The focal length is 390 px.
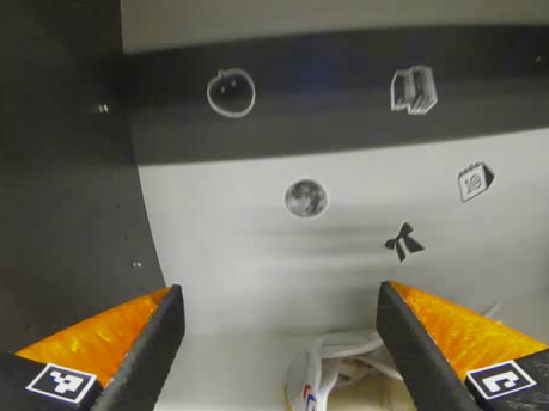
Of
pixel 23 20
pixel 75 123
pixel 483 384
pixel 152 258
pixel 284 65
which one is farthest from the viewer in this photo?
pixel 152 258

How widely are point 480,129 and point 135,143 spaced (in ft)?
1.068

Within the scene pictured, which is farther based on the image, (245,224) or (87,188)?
(245,224)

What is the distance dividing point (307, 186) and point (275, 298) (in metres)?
0.146

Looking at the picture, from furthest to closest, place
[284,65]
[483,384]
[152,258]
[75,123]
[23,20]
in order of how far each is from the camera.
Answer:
[152,258] > [284,65] > [75,123] > [23,20] > [483,384]

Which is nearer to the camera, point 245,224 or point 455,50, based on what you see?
point 455,50

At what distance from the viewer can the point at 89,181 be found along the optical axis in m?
0.267

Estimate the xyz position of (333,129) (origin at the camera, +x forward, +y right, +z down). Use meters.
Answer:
(0.323, 0.051, -0.074)

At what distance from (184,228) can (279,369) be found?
188 mm

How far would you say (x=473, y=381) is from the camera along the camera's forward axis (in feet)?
0.256

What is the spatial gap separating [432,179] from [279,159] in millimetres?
146

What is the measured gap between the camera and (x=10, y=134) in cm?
17.8

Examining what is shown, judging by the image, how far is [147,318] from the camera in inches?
5.35

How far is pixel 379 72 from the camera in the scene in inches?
11.80

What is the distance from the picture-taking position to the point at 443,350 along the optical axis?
10.2 centimetres

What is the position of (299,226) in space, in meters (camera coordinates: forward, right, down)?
(0.363, 0.024, 0.023)

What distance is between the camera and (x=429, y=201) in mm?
347

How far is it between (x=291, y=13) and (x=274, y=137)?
12.4cm

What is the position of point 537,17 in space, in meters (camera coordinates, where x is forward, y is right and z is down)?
(0.264, 0.260, -0.192)

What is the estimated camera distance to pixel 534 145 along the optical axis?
0.319 m

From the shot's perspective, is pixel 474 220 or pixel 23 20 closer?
pixel 23 20

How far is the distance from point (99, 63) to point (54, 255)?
0.176 metres

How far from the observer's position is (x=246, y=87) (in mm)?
312
